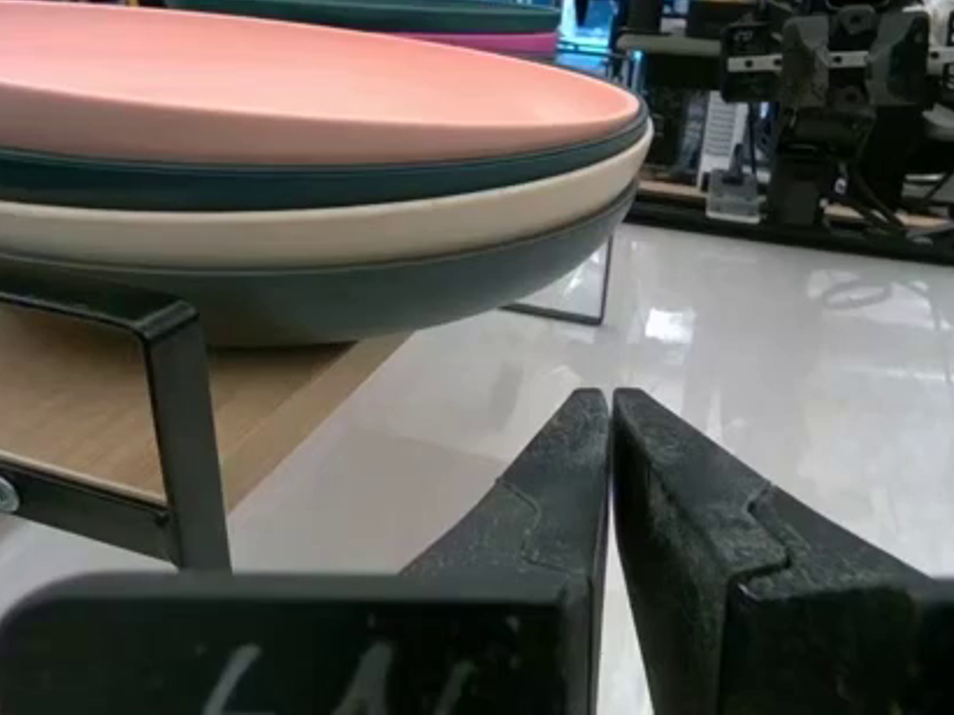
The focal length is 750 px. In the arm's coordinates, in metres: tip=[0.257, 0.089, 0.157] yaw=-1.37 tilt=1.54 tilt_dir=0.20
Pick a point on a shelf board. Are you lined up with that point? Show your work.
Shelf board: at (15, 381)
Spot straight below the gripper: below the picture
Gap right in the picture ~ -0.104 m
Gap up in the picture ~ 0.025 m
Picture right, in the arm's axes = (cos(yaw), sin(yaw)) = (cos(-1.37), sin(-1.37)) = (0.199, -0.980)
Picture up, in the arm's axes = (-sin(yaw), cos(yaw)) = (0.980, 0.199)
Move = gap right * picture right + gap up * picture up = -0.104 * (0.199, -0.980) + 0.025 * (0.980, 0.199) = (0.004, 0.107) m
Target = tip + move = (0.257, 0.089) + (0.004, 0.107) = (0.261, 0.196) m
Length of the move = sqrt(0.004**2 + 0.107**2) = 0.107 m
Lined up (within 0.02 m)? 0.107 >= 0.02, so no
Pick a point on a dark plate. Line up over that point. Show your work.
Dark plate: at (360, 10)
Spot straight below the gripper: below the picture
Gap right in the picture ~ -0.084 m
Gap up in the picture ~ 0.229 m
Picture right, in the arm's axes = (cos(yaw), sin(yaw)) = (cos(-1.37), sin(-1.37)) = (0.199, -0.980)
Picture up, in the arm's axes = (-sin(yaw), cos(yaw)) = (0.980, 0.199)
Move = gap right * picture right + gap up * picture up = -0.084 * (0.199, -0.980) + 0.229 * (0.980, 0.199) = (0.208, 0.128) m
Target = tip + move = (0.257, 0.089) + (0.208, 0.128) = (0.465, 0.217) m
Length of the move = sqrt(0.208**2 + 0.128**2) = 0.244 m
Already lined up (within 0.02 m)? 0.244 >= 0.02, so no
